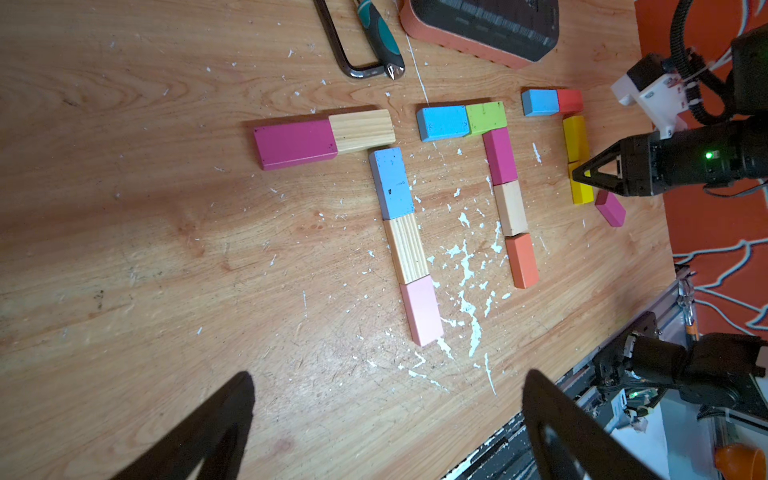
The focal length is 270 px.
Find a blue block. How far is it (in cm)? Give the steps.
Pixel: (390, 179)
Edge pixels: (375, 187), (407, 179)
Size in the image = √((407 - 375)² + (187 - 179)²) = 33 px
Actual size ≈ 3.2 cm
Distance = focal length · actual size / size in the image = 270 · 3.2 / 33 = 26.2 cm
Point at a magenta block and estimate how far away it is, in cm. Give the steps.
Pixel: (292, 144)
Edge pixels: (258, 149), (333, 136)
Size in the image = √((333 - 258)² + (149 - 136)²) = 76 px
Actual size ≈ 6.0 cm
Distance = focal length · actual size / size in the image = 270 · 6.0 / 76 = 21.3 cm
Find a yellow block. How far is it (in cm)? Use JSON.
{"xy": [574, 127], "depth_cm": 39.0}
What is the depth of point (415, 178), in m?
0.28
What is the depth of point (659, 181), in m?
0.32
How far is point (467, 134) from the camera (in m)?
0.30
